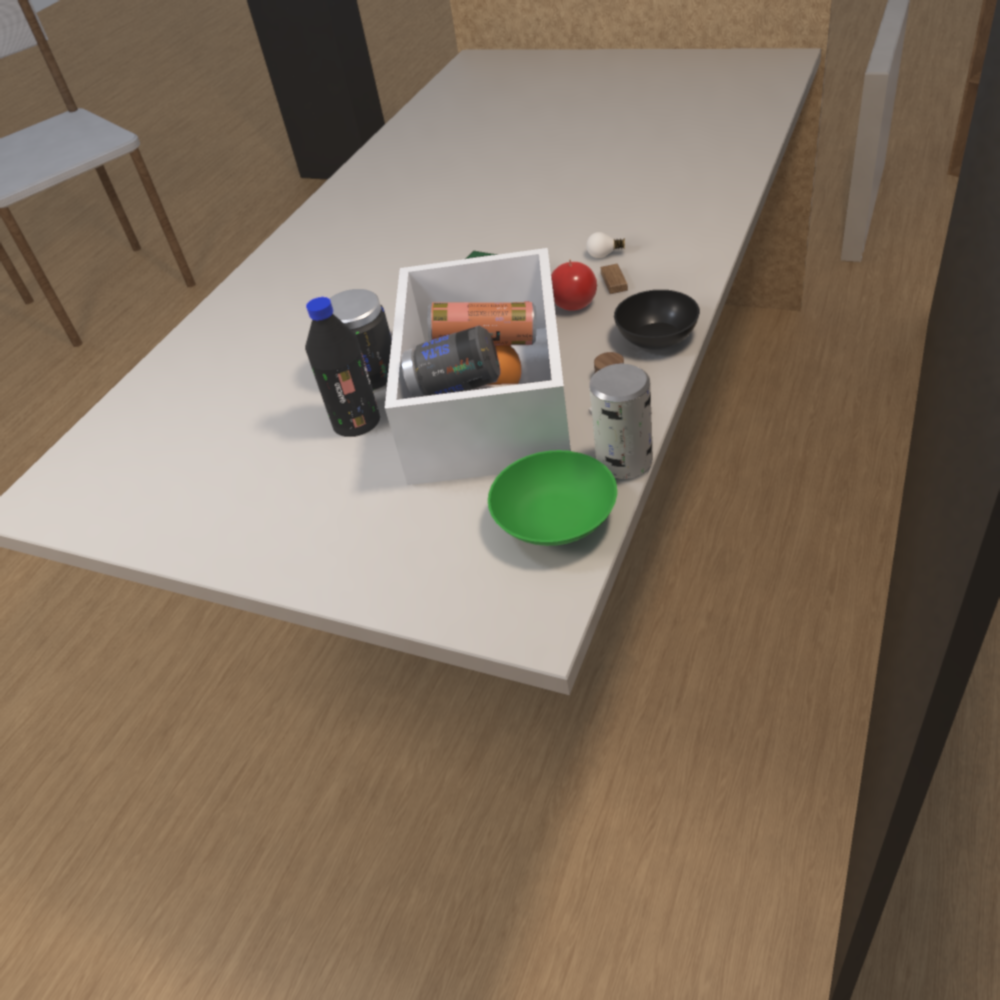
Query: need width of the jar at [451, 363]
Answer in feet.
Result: 0.2
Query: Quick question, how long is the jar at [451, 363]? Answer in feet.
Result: 0.4
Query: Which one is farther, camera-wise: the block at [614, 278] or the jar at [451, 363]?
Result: block
